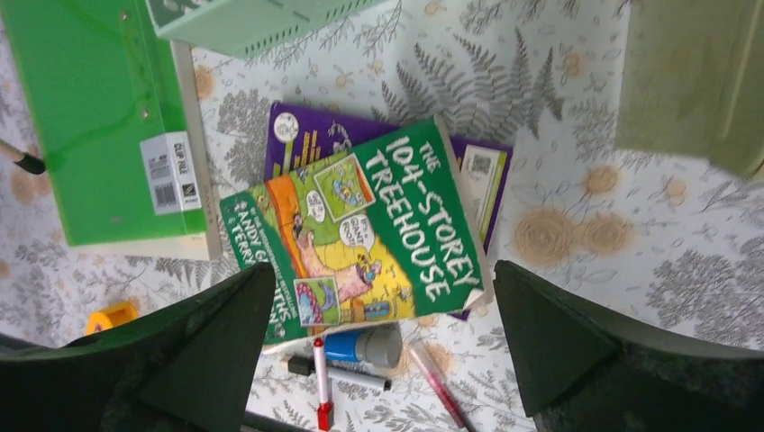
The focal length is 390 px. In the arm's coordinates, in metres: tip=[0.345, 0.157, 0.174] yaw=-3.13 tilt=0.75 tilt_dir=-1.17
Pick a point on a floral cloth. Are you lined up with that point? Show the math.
Floral cloth: pixel (635, 225)
Going straight down, the gripper lands at: (446, 215)
Offset right in the picture ≈ 0.122 m
Offset up in the picture ≈ -0.009 m
Picture right, in the arm's axes = (cos(yaw), sin(yaw)) = (cos(-3.13), sin(-3.13)) = (-1.000, -0.012)
Picture up, in the arm's axes = (-sin(yaw), cos(yaw)) = (0.012, -1.000)
Move = offset right × picture right + offset up × picture up = 0.122 × (-1.000, -0.012) + (-0.009) × (0.012, -1.000) = (-0.122, 0.008) m
Target = tip + move = (0.345, 0.157) + (-0.122, 0.008) = (0.223, 0.165) m
Distance to move = √((-0.122)² + 0.008²) = 0.122 m
Lined up (within 0.02 m)? 0.122 ≥ 0.02, so no
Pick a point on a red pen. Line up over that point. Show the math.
Red pen: pixel (417, 353)
Going straight down, the gripper lands at: (446, 215)
Offset right in the picture ≈ -0.032 m
Offset up in the picture ≈ -0.130 m
Picture right, in the arm's axes = (cos(yaw), sin(yaw)) = (cos(-3.13), sin(-3.13)) = (-1.000, -0.012)
Picture up, in the arm's axes = (-sin(yaw), cos(yaw)) = (0.012, -1.000)
Move = offset right × picture right + offset up × picture up = -0.032 × (-1.000, -0.012) + (-0.130) × (0.012, -1.000) = (0.030, 0.130) m
Target = tip + move = (0.345, 0.157) + (0.030, 0.130) = (0.375, 0.287) m
Distance to move = √(0.030² + 0.130²) = 0.133 m
Lined up before the move (within 0.02 m)? 0.133 ≥ 0.02, so no
